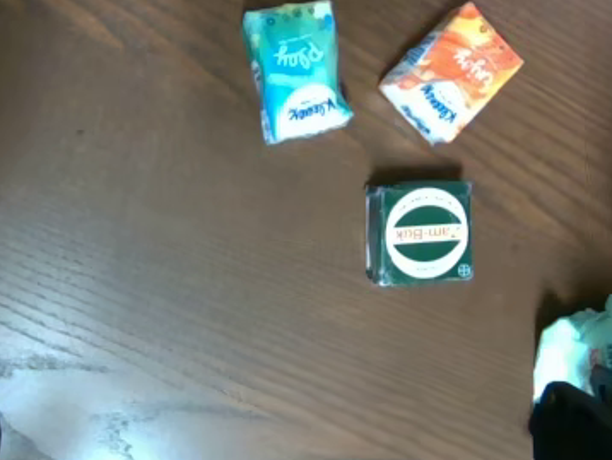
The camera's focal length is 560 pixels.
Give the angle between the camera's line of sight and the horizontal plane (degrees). 74
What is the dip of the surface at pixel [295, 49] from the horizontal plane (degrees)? 6
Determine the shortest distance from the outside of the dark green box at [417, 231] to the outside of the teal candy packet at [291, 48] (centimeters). 4
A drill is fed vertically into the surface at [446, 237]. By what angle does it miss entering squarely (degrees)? 2
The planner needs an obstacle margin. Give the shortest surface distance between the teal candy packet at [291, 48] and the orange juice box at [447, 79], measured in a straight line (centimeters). 3
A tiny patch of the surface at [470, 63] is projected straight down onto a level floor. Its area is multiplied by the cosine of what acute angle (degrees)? 11
